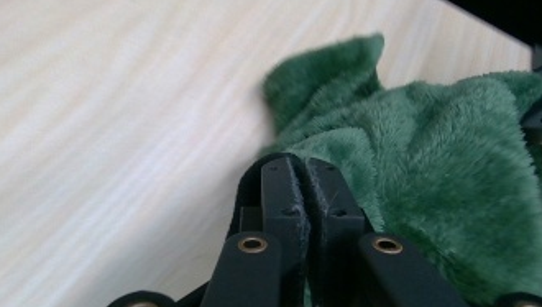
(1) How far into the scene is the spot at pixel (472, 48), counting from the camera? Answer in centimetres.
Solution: 32.4cm
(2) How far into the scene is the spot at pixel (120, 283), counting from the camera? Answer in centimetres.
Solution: 15.3cm
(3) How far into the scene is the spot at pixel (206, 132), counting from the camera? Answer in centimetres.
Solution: 20.5cm
